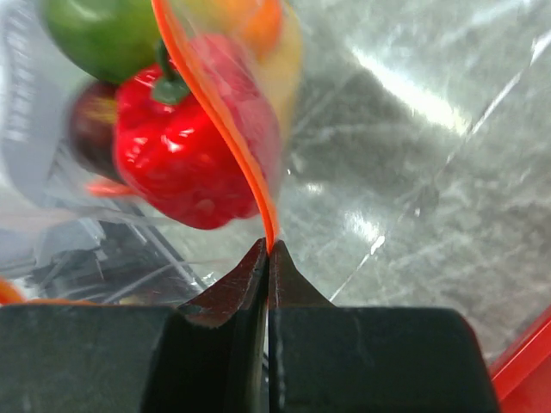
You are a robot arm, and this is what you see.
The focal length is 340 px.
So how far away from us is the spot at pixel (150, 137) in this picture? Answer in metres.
It's 0.134 m away.
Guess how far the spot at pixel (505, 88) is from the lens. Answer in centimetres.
About 27.3 cm.
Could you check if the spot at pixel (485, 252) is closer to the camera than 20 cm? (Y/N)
N
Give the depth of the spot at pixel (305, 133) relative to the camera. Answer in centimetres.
About 36.8 cm.
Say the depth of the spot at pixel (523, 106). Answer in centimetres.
About 26.9 cm from the camera.
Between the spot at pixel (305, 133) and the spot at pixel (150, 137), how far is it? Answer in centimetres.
Around 25.2 cm, point to point.
